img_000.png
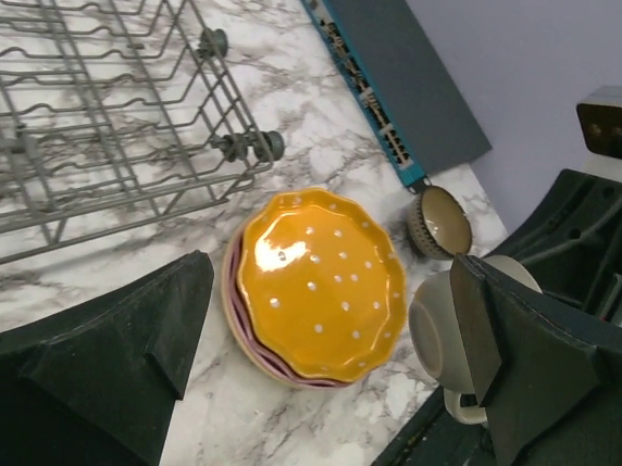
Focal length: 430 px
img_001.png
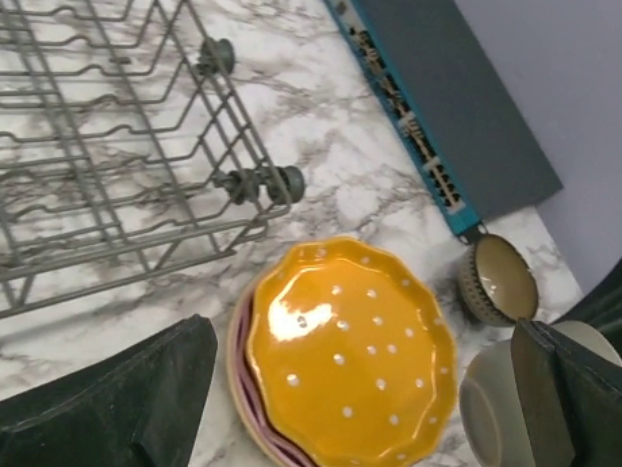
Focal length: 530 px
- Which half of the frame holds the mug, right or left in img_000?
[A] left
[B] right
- B
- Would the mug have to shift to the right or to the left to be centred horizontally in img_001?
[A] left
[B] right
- A
